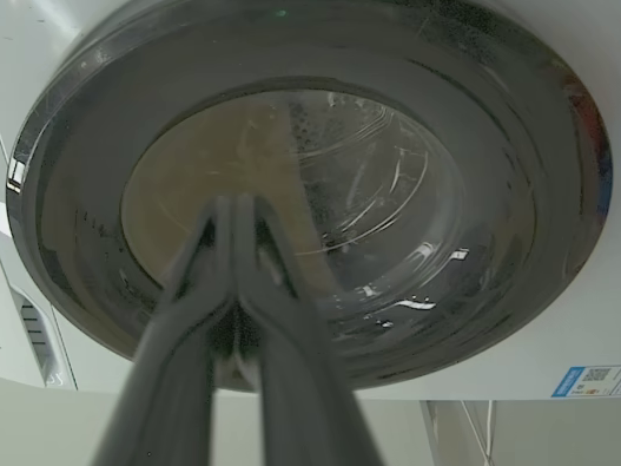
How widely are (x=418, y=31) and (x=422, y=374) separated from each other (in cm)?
41.2

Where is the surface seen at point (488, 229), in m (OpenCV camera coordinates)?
(0.146, -0.005, 0.515)

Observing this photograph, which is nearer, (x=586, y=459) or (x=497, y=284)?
(x=497, y=284)

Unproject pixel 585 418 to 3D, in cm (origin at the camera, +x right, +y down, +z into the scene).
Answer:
(42.1, 28.4, 99.4)

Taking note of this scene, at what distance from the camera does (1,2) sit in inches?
14.57

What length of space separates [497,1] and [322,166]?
0.682ft

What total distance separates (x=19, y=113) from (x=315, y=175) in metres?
0.267

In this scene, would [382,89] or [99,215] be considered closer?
[382,89]

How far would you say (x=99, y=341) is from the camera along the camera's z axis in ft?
1.884

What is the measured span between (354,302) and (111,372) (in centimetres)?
29.3

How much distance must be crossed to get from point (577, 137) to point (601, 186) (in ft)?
0.188

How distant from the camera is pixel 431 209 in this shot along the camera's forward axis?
1.849ft

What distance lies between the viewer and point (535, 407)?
1155 mm

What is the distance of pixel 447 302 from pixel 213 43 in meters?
0.355

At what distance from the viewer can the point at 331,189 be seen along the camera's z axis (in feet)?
1.868

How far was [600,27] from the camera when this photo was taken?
1.408ft

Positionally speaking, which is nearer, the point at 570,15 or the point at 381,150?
the point at 570,15

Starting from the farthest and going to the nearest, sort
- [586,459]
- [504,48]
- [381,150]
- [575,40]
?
1. [586,459]
2. [381,150]
3. [575,40]
4. [504,48]

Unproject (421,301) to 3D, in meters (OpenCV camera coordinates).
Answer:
(0.107, 0.065, 0.606)

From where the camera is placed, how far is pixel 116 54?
0.346 metres

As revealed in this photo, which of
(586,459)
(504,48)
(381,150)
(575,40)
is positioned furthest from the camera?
(586,459)

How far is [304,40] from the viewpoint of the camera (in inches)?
14.34

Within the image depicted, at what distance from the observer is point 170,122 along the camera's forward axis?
41.8 centimetres
